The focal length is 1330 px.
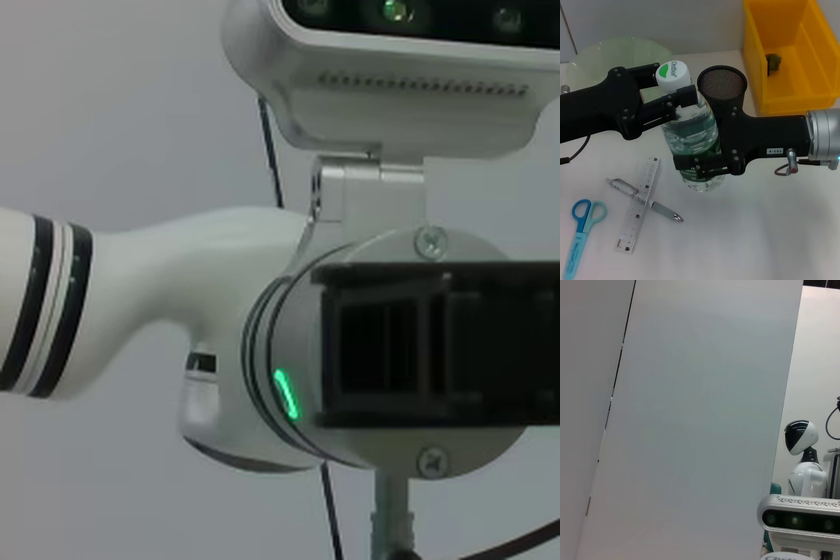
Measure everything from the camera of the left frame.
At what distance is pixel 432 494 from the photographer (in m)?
0.767

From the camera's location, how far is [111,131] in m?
0.744

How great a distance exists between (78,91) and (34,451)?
19.4 centimetres

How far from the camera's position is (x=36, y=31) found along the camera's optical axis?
2.422 ft

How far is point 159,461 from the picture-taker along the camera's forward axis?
2.447 ft

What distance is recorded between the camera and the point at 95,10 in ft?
2.428

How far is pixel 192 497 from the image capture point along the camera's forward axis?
74.9 cm

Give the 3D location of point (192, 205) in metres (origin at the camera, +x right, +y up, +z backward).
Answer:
(-0.047, 0.041, -0.750)

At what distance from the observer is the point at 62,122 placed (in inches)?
29.18

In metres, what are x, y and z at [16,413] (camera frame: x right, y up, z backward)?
(-0.138, -0.071, -0.736)

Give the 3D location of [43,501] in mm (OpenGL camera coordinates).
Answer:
(-125, -119, -741)

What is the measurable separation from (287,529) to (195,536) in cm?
5.1

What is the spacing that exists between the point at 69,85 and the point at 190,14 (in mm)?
75

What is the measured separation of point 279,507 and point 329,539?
0.035 meters

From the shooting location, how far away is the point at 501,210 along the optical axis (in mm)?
757

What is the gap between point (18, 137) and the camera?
740 mm

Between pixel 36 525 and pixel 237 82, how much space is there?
263 millimetres
